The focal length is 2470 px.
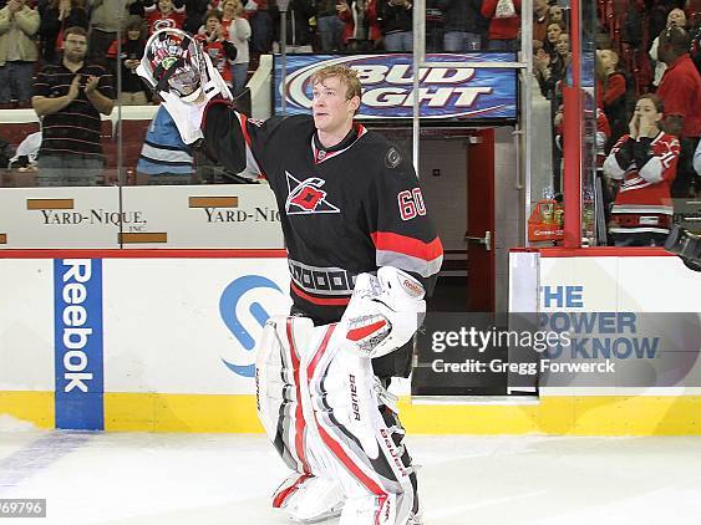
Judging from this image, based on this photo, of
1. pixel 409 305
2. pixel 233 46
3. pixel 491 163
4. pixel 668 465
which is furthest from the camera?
pixel 491 163

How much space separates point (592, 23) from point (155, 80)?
11.6ft

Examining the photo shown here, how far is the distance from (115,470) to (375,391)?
7.16 feet

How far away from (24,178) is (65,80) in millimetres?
864

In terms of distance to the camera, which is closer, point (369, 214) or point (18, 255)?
point (369, 214)

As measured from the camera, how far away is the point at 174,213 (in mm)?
10515

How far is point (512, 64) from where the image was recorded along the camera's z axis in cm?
1076

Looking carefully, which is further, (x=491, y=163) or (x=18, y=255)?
(x=491, y=163)

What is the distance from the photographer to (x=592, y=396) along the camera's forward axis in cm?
1010

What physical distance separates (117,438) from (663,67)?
126 inches

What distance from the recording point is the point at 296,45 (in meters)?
12.2

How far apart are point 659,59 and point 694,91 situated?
578 millimetres

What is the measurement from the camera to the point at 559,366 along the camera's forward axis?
10.2m

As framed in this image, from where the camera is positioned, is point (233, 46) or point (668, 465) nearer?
point (668, 465)

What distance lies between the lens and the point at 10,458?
30.2 feet

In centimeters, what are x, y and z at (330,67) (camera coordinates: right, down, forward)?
(-6, -56, 705)

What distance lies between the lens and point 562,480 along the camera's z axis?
8.63 m

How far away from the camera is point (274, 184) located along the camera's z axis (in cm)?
729

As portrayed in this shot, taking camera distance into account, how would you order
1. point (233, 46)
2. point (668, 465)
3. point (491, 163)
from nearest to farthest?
point (668, 465), point (233, 46), point (491, 163)

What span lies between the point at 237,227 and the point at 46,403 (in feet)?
3.58

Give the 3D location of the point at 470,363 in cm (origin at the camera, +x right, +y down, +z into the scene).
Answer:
(50, 43, 1037)

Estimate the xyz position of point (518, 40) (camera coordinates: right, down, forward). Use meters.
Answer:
(0.81, -1.07, 11.87)

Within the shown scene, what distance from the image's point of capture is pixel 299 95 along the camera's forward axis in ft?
36.0
